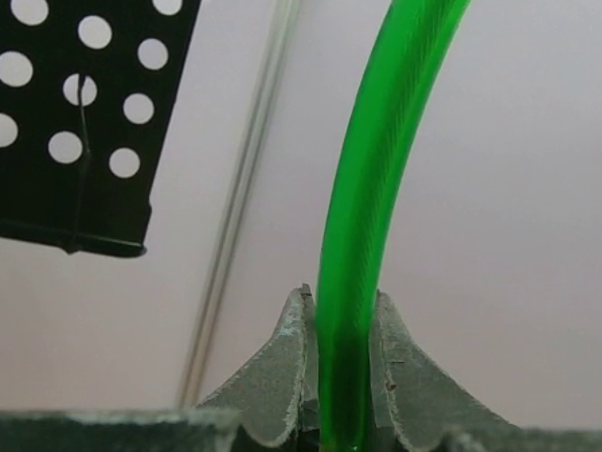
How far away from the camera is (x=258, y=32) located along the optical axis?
100.3 cm

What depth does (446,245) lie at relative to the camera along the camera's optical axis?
2.803 feet

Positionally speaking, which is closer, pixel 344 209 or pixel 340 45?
pixel 344 209

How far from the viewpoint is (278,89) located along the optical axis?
1034mm

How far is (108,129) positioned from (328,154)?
56.0 centimetres

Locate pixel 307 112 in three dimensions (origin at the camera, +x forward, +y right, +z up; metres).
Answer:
(1.001, 0.012, 0.194)

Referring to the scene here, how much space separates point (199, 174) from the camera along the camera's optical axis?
3.190 ft

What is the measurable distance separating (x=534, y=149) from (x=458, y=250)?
179 mm

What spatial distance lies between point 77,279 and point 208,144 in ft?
0.979

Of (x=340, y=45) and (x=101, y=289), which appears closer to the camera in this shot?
(x=101, y=289)

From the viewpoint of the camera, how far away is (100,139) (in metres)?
0.446

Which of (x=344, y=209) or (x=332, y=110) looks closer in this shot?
(x=344, y=209)

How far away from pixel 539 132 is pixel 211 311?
633 mm

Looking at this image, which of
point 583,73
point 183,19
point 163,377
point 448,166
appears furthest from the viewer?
point 163,377

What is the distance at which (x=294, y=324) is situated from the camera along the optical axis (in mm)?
119

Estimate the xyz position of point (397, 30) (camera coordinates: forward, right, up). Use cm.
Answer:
(9.8, 1.6, 3.3)

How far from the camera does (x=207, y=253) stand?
103.9cm

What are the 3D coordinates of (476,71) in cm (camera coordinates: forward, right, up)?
(84.6, 26.1, 22.9)

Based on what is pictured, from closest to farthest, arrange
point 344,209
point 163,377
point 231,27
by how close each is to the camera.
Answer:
point 344,209 → point 231,27 → point 163,377

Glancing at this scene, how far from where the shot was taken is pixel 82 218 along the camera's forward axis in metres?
0.447

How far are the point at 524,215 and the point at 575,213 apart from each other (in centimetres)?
6.8

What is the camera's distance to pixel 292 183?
3.309ft

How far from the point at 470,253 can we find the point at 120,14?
0.582m
